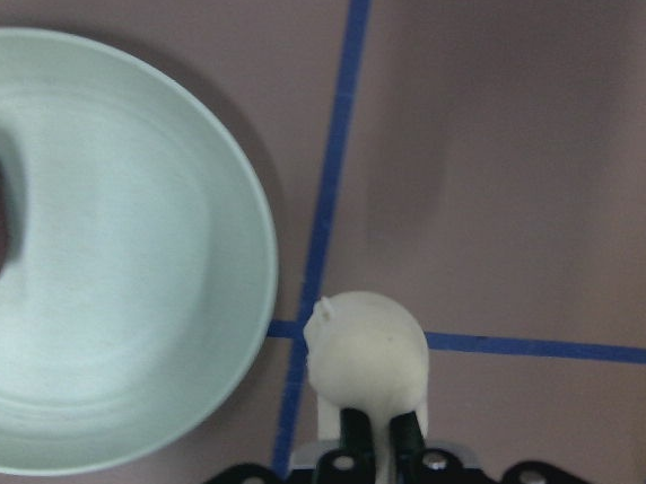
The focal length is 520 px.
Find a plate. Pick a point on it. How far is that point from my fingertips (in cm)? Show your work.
Where the fingertips would meet: at (373, 419), depth ≈ 16.0 cm
Plate: at (122, 319), depth ≈ 25.4 cm
Ahead = object depth - fingertip depth = 25.4 - 16.0 = 9.4 cm
Right of the fingertips ≈ -11.5 cm
Down from the fingertips ≈ -1.4 cm
Distance = sqrt(ahead^2 + right^2 + down^2) = sqrt(9.4^2 + (-11.5)^2 + (-1.4)^2) = 14.9 cm
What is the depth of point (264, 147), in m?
0.248
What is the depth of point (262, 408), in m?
0.281
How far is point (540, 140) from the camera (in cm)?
26.7
